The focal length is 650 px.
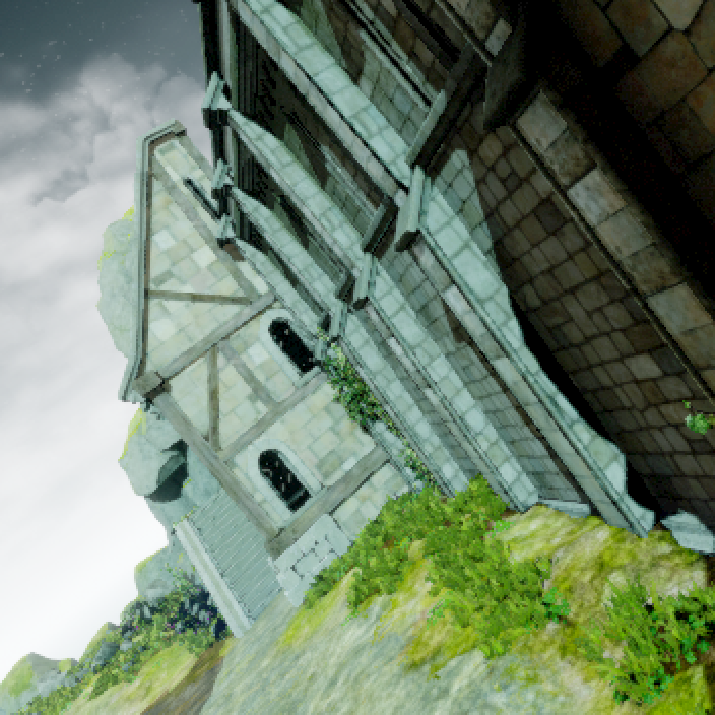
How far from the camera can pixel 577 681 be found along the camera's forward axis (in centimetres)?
716

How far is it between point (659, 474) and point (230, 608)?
715 inches

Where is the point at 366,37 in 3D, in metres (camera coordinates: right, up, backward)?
(0.10, 3.87, -7.49)

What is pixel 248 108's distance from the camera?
11917 mm

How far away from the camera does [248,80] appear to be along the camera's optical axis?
36.0 feet

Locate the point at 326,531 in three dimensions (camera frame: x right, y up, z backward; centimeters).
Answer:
(-75, -464, -1880)

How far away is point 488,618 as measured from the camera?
869cm

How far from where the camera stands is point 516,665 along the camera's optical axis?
780cm

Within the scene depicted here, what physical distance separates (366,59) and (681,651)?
7385mm

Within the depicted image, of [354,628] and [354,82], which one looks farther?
[354,628]

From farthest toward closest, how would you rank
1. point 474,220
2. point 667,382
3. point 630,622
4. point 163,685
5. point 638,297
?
point 163,685 → point 474,220 → point 630,622 → point 667,382 → point 638,297

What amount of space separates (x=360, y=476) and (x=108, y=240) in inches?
1046

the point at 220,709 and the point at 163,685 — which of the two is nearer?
the point at 220,709

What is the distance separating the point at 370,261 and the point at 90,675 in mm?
26528

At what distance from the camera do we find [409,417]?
15435 mm

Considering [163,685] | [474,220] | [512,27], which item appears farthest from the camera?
[163,685]

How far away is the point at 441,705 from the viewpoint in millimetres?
8219

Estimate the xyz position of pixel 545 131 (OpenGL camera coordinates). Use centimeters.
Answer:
(155, 187, -504)

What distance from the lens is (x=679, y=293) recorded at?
4862 mm

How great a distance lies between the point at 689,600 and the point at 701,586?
453 millimetres

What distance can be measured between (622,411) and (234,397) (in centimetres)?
1348

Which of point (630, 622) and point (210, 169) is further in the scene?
point (210, 169)

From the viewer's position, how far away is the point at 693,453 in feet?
22.6
